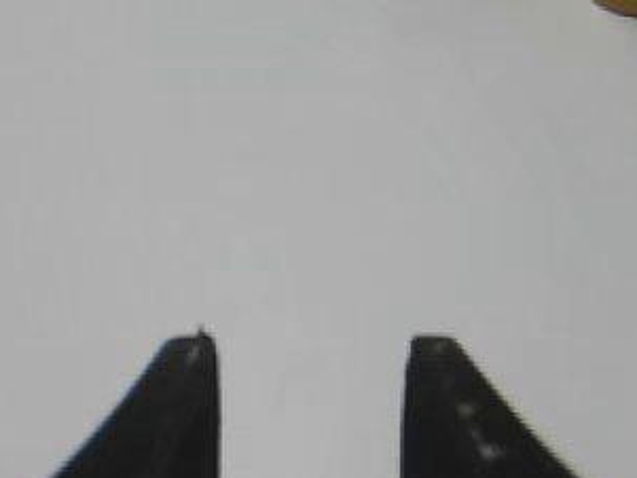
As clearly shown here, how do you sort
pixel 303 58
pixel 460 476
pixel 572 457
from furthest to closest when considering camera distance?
pixel 303 58 → pixel 572 457 → pixel 460 476

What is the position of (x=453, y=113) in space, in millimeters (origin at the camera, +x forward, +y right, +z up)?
(392, 51, 48)

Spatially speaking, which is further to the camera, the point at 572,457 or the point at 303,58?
the point at 303,58

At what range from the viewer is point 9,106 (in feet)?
1.316

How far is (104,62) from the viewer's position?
414mm

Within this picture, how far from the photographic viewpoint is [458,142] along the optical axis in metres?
0.384

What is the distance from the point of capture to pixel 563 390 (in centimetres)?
32.7

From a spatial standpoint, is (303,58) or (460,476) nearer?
(460,476)

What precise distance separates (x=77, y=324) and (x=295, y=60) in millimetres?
139

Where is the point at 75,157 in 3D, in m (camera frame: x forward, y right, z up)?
(0.386, -0.091, 0.030)

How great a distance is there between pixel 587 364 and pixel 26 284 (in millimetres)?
186

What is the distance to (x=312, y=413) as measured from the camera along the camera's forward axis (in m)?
0.325

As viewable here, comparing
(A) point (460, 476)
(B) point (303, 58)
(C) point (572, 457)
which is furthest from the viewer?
(B) point (303, 58)

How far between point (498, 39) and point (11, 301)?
21.2 cm

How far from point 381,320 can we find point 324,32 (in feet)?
0.445

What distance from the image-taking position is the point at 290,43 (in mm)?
417

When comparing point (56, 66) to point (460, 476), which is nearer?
point (460, 476)

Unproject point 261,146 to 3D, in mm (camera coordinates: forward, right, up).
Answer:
(386, -21, 34)

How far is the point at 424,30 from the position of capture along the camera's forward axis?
41.8 centimetres

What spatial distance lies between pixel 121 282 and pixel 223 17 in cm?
13.2

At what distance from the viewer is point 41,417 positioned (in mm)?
327

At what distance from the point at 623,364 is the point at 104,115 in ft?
0.682

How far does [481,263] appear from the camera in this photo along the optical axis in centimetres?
35.4
